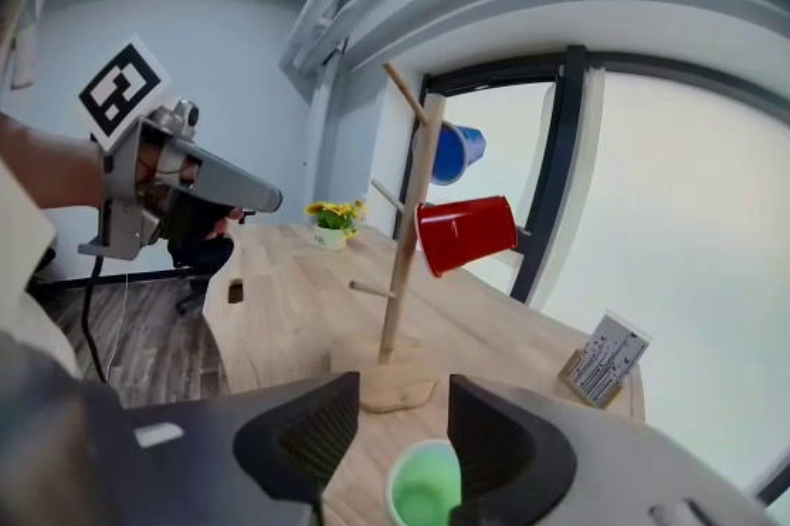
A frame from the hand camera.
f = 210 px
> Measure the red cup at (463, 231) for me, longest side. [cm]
7.7 centimetres.
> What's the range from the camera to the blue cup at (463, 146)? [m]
0.196 metres.
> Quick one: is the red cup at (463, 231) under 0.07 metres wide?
Yes.
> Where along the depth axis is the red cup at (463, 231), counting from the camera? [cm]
16.9 centimetres.
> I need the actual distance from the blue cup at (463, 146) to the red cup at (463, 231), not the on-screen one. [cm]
9.9 centimetres.
